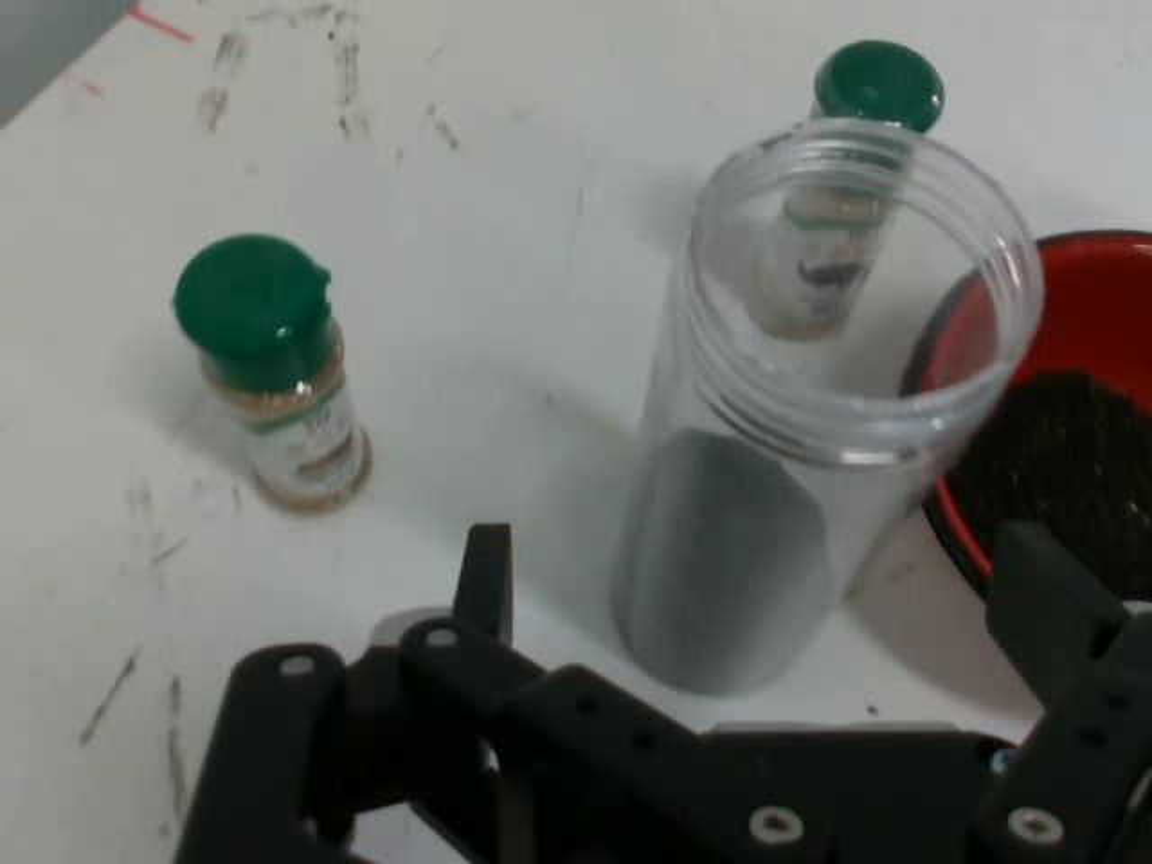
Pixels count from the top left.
[request] Should someone behind the camera, looking the same way, grab the round green lid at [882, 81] with their right or left hand to avoid reaching across their body? Answer in JSON.
[reply] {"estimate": "right"}
[request] Measuring x from the photo's centre, increasing to the left, is the spice bottle at [254, 310]'s horizontal error positive or negative? Answer in JSON.
[reply] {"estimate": "positive"}
[request] Between the round green lid and the spice bottle at [254, 310], which has the larger pixel column number, counting from the image's left edge: the spice bottle at [254, 310] or the round green lid? Answer in JSON.
[reply] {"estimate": "the round green lid"}
[request] Suppose scene points in front of the lens get negative z values. Which object's z is the minimum of the two, the round green lid or the jar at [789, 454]? Answer in JSON.
[reply] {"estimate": "the round green lid"}
[request] Does the round green lid miss out on being the less distant of it and the jar from the lens? Answer in JSON.
[reply] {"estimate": "yes"}
